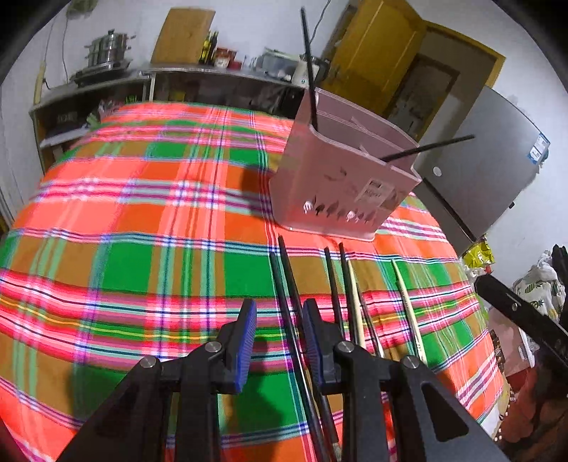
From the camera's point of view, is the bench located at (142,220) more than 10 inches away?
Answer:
no
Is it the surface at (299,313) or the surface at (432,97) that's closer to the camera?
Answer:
the surface at (299,313)
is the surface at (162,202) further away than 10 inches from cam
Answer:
no
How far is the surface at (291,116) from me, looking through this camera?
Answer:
57.9 inches
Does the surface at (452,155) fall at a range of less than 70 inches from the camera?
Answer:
yes
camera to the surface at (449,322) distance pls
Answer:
9.3 inches
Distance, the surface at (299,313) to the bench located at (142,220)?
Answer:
6.7 inches
